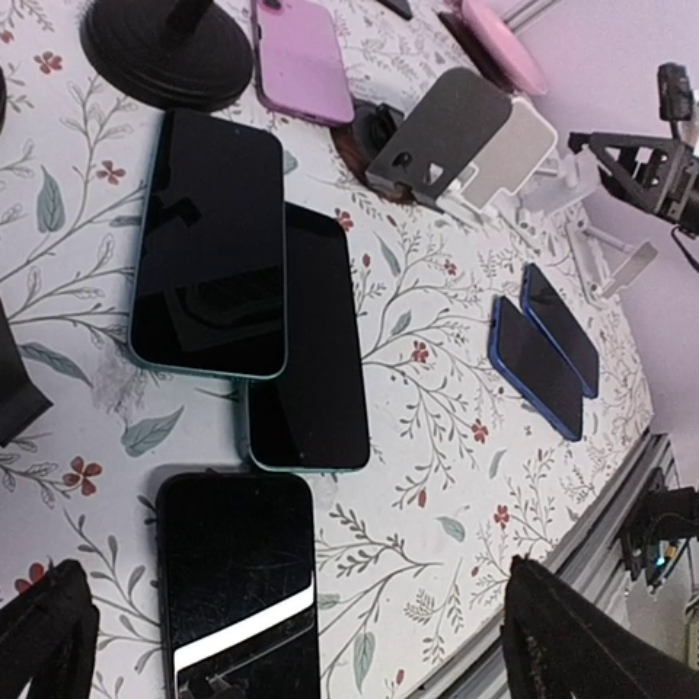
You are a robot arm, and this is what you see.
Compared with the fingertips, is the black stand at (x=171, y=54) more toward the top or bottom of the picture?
Top

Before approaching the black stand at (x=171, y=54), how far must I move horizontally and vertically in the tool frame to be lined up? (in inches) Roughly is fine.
3 in left; 5 in up

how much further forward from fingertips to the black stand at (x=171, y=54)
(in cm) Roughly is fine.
22 cm

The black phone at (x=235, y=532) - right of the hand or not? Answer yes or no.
No

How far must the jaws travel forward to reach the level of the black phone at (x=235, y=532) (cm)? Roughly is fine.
8 cm

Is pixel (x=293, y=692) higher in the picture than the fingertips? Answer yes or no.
No

